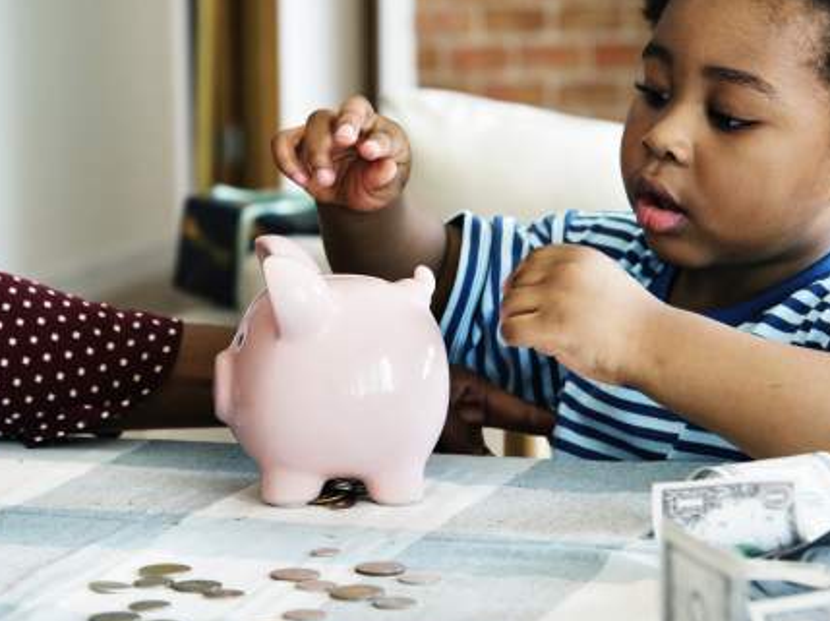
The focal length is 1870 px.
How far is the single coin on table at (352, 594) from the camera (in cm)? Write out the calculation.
Edge pixels: (328, 593), (382, 593)
Physical span ≈ 2.5 cm
Apparent span = 382 − 328 = 54 px
Distance from the camera = focal length × physical span / apparent span = 1870 × 2.5 / 54 = 86.6 cm
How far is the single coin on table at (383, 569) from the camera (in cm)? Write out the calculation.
Edge pixels: (354, 569), (405, 569)
Physical span ≈ 2.5 cm
Apparent span = 405 − 354 = 51 px
Distance from the camera = focal length × physical span / apparent span = 1870 × 2.5 / 51 = 91.7 cm
